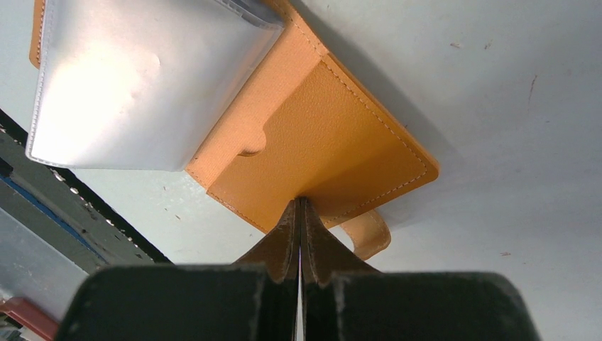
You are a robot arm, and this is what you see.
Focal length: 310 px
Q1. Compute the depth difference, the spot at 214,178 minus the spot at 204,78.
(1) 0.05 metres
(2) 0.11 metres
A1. 1

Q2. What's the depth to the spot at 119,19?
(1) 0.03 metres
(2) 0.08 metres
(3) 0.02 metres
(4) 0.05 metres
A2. 2

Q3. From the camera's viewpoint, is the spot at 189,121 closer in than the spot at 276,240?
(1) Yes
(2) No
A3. 2

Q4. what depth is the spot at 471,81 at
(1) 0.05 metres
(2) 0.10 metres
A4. 2

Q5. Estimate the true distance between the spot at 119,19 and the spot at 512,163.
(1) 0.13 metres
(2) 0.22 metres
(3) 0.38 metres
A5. 1

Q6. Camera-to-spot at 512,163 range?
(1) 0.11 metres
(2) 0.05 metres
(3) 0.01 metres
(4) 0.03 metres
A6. 1

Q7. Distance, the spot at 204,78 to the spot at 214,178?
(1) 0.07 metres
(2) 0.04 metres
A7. 1

